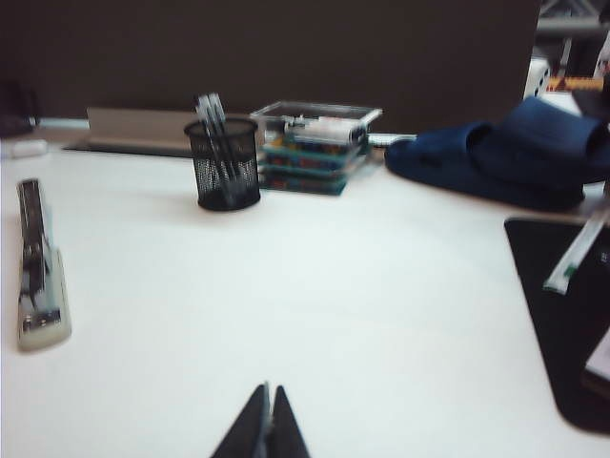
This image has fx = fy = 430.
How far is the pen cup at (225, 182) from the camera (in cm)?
54.3
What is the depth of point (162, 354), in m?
0.331
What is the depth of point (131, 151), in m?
0.781
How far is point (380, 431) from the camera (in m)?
0.268
